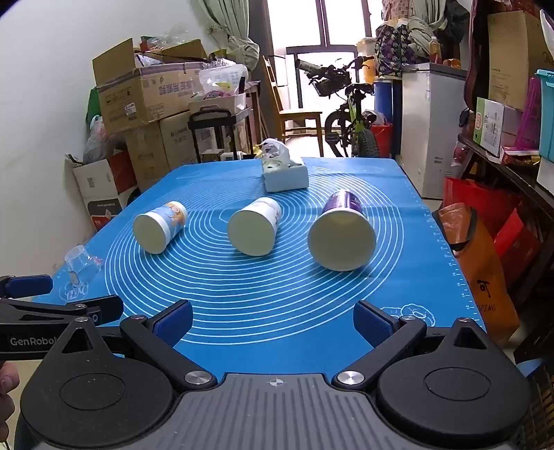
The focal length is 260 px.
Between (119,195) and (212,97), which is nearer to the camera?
(212,97)

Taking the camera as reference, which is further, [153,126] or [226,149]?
[226,149]

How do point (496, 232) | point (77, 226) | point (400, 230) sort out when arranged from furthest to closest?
point (77, 226)
point (496, 232)
point (400, 230)

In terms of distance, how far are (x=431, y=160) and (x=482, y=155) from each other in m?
0.514

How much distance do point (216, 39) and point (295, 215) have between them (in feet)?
6.400

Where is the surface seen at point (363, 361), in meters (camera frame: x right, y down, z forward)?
(0.024, 0.033, 0.064)

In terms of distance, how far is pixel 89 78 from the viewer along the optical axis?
0.937 m

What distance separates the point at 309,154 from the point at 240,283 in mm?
1917

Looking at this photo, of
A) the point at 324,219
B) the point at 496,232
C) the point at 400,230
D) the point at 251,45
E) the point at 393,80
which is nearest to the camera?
the point at 324,219

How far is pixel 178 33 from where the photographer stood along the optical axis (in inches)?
48.80

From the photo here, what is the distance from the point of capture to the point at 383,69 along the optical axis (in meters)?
1.518

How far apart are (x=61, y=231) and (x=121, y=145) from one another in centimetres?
56.1

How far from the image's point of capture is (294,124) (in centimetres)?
270.2

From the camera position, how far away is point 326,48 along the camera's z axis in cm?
232.4

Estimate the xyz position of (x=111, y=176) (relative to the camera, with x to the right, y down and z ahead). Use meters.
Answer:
(-0.750, -0.305, 0.971)

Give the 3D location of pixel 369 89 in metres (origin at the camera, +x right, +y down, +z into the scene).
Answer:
(0.373, -0.623, 0.863)

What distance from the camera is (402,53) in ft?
4.544

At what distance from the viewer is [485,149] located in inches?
28.93

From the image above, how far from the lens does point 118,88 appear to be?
0.705 meters

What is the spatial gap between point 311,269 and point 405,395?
27.4 cm

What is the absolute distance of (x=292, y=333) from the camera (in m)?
0.243

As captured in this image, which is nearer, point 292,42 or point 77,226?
point 77,226

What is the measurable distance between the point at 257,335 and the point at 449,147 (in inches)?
57.42
